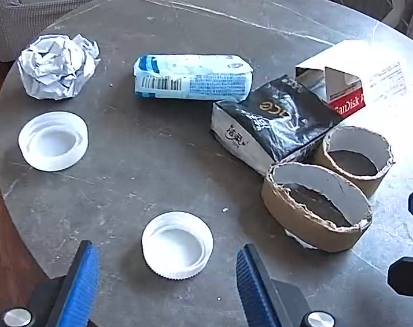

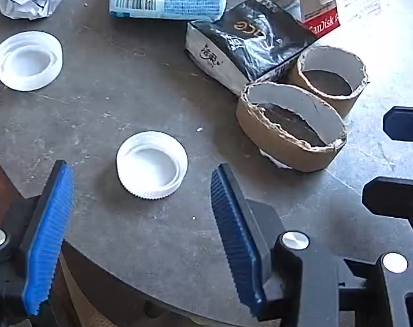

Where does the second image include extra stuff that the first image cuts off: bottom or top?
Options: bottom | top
bottom

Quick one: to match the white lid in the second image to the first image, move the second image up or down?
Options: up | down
down

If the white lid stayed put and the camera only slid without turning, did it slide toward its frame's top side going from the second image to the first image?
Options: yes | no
yes

